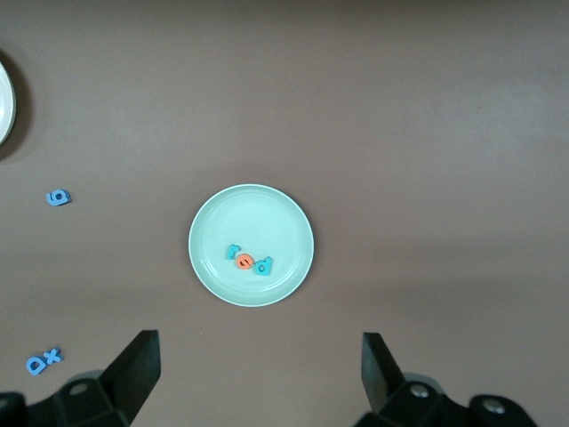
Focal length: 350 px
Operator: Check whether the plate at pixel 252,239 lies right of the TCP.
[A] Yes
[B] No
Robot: [B]
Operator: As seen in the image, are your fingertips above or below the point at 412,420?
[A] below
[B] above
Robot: [B]
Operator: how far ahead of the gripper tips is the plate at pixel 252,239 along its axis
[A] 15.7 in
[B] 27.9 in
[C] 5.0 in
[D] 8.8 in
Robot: [A]
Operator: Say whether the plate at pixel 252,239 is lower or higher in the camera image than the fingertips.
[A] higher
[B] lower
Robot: [A]
